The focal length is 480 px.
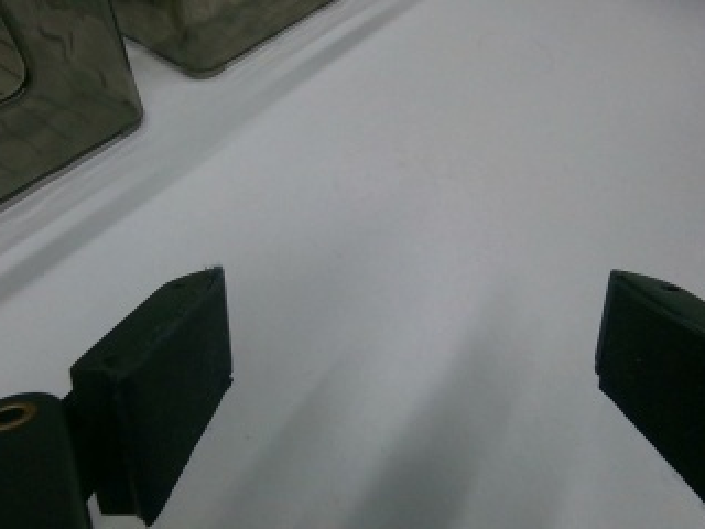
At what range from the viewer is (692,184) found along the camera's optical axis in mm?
193

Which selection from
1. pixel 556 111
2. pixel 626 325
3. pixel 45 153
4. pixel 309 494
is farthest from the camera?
pixel 556 111

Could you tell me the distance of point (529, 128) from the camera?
0.205m

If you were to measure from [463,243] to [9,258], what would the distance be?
143 millimetres

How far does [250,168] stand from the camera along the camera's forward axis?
0.581 feet

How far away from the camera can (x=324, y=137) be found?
0.623 ft

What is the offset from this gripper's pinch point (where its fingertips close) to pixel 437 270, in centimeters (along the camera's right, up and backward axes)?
(1.3, 0.5, -4.5)

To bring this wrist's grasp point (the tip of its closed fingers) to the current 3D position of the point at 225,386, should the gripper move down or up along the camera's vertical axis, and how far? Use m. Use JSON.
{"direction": "down", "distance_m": 0.018}

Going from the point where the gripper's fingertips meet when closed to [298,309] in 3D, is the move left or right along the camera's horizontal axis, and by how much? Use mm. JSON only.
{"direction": "left", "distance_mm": 31}

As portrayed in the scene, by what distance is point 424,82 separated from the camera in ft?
0.712

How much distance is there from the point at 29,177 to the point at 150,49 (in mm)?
84

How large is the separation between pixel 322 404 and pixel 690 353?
0.087 metres

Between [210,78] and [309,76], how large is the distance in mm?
42

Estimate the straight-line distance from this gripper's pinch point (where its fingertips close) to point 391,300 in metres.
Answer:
0.037

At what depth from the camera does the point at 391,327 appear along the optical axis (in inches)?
5.66

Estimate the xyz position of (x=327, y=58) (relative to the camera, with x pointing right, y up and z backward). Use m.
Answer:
(-0.012, 0.096, -0.222)

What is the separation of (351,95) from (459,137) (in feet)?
0.165

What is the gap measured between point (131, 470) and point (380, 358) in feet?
0.268

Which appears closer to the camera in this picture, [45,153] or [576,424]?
[576,424]

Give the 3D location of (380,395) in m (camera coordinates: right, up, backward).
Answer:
(0.008, -0.036, -0.131)

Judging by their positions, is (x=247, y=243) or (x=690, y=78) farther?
(x=690, y=78)

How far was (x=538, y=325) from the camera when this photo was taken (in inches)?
5.83

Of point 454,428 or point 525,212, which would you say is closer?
point 454,428

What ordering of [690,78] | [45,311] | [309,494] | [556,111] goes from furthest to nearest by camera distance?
[690,78], [556,111], [45,311], [309,494]

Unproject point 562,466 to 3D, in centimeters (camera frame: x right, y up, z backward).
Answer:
(5.6, -5.3, -12.4)

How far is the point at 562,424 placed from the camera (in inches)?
5.13

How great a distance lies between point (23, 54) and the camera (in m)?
0.137
